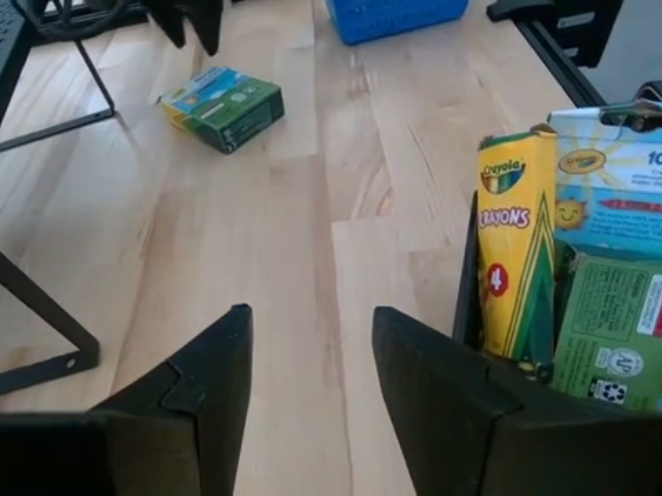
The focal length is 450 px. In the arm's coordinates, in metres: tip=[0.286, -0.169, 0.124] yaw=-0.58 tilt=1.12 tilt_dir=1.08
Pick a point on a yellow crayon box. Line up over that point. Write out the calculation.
Yellow crayon box: at (517, 156)
Going straight down, the gripper lands at: (357, 492)
Offset right in the image ≈ 0.088 m
Offset up in the image ≈ 0.099 m
Image right, in the arm's axes = (cos(yaw), sin(yaw)) = (cos(-0.58), sin(-0.58)) = (0.836, -0.548)
Image up, in the arm's axes = (-sin(yaw), cos(yaw)) = (0.548, 0.836)
Move = offset right × image right + offset up × image up = 0.088 × (0.836, -0.548) + 0.099 × (0.548, 0.836) = (0.128, 0.035) m
Target = tip + move = (0.286, -0.169) + (0.128, 0.035) = (0.414, -0.134) m
Distance to move = √(0.128² + 0.035²) = 0.133 m
Lined up already (within 0.02 m)? 0.133 ≥ 0.02, so no
